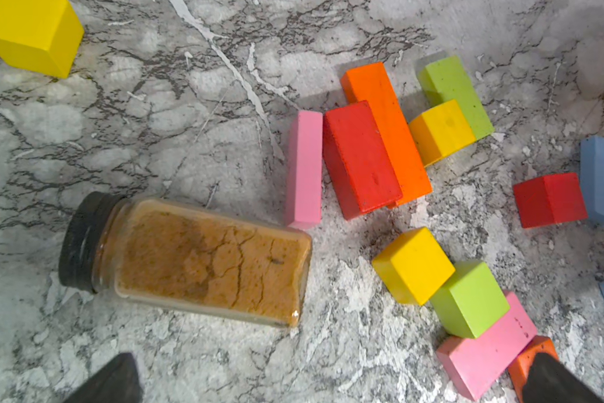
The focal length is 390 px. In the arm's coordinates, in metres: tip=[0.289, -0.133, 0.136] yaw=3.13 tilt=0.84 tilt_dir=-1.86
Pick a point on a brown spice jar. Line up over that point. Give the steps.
Brown spice jar: at (174, 255)
Going straight down, the gripper lands at: (254, 328)
Offset right in the image: about -0.042 m
Offset up in the image: about 0.031 m
Image right, in the arm's axes = (cos(yaw), sin(yaw)) = (cos(3.13), sin(3.13)) = (-1.000, 0.012)
Image up, in the arm's axes = (-sin(yaw), cos(yaw)) = (-0.012, -1.000)
Move = offset right * image right + offset up * image up = -0.042 * (-1.000, 0.012) + 0.031 * (-0.012, -1.000) = (0.042, -0.032) m
Target = tip + move = (0.289, -0.133) + (0.042, -0.032) = (0.331, -0.165) m
Length of the move = sqrt(0.042^2 + (-0.032)^2) = 0.053 m
Lined up already (within 0.02 m)? 0.053 >= 0.02, so no
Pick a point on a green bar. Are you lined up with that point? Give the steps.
Green bar: at (446, 83)
Going straight down, the gripper lands at: (254, 328)
Offset right in the image: about 0.120 m
Offset up in the image: about 0.143 m
Image right, in the arm's axes = (cos(yaw), sin(yaw)) = (cos(3.13), sin(3.13)) = (-1.000, 0.012)
Image up, in the arm's axes = (-sin(yaw), cos(yaw)) = (-0.012, -1.000)
Move = offset right * image right + offset up * image up = 0.120 * (-1.000, 0.012) + 0.143 * (-0.012, -1.000) = (-0.122, -0.142) m
Target = tip + move = (0.289, -0.133) + (-0.122, -0.142) = (0.167, -0.275) m
Length of the move = sqrt((-0.122)^2 + (-0.142)^2) = 0.187 m
Lined up (within 0.02 m)? 0.187 >= 0.02, so no
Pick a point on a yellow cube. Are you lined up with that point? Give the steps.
Yellow cube: at (34, 30)
Going straight down, the gripper lands at: (254, 328)
Offset right in the image: about -0.118 m
Offset up in the image: about 0.129 m
Image right, in the arm's axes = (cos(yaw), sin(yaw)) = (cos(3.13), sin(3.13)) = (-1.000, 0.012)
Image up, in the arm's axes = (-sin(yaw), cos(yaw)) = (-0.012, -1.000)
Move = offset right * image right + offset up * image up = -0.118 * (-1.000, 0.012) + 0.129 * (-0.012, -1.000) = (0.116, -0.130) m
Target = tip + move = (0.289, -0.133) + (0.116, -0.130) = (0.405, -0.263) m
Length of the move = sqrt(0.116^2 + (-0.130)^2) = 0.174 m
Lined up (within 0.02 m)? 0.174 >= 0.02, so no
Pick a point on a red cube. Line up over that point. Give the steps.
Red cube: at (547, 197)
Going straight down, the gripper lands at: (254, 328)
Offset right in the image: about 0.179 m
Offset up in the image: about 0.071 m
Image right, in the arm's axes = (cos(yaw), sin(yaw)) = (cos(3.13), sin(3.13)) = (-1.000, 0.012)
Image up, in the arm's axes = (-sin(yaw), cos(yaw)) = (-0.012, -1.000)
Move = offset right * image right + offset up * image up = 0.179 * (-1.000, 0.012) + 0.071 * (-0.012, -1.000) = (-0.180, -0.069) m
Target = tip + move = (0.289, -0.133) + (-0.180, -0.069) = (0.109, -0.202) m
Length of the move = sqrt((-0.180)^2 + (-0.069)^2) = 0.193 m
Lined up already (within 0.02 m)? 0.193 >= 0.02, so no
